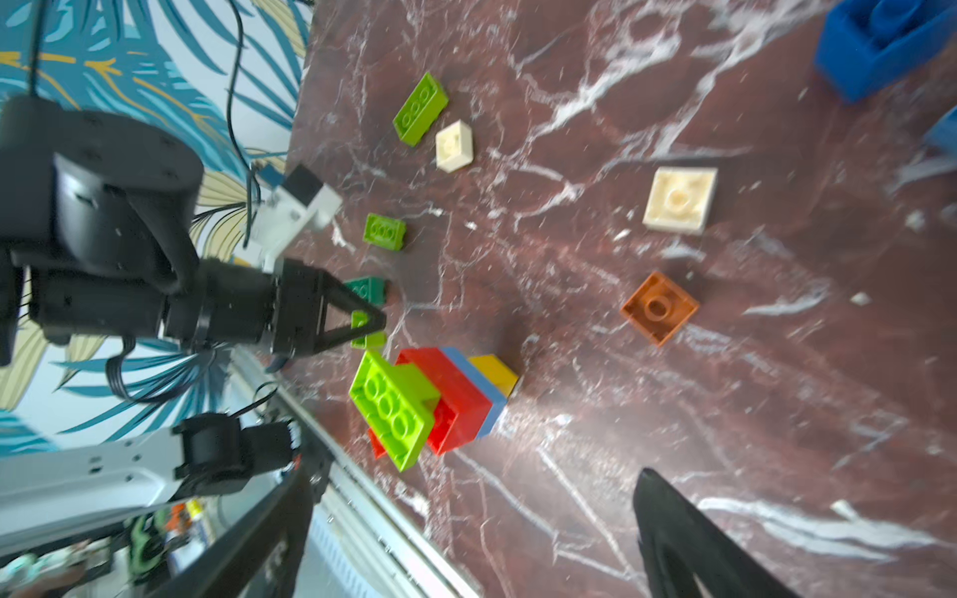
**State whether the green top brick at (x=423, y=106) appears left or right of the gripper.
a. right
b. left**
b

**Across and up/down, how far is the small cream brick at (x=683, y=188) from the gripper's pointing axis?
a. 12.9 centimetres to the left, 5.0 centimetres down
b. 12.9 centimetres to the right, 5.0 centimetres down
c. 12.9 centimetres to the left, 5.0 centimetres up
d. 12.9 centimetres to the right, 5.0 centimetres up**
d

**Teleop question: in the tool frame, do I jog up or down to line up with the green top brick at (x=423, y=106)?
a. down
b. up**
b

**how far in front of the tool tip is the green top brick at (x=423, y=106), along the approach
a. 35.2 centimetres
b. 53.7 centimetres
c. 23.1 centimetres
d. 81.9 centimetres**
a

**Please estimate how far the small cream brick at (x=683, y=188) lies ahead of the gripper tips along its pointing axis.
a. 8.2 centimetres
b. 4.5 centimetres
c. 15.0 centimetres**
c

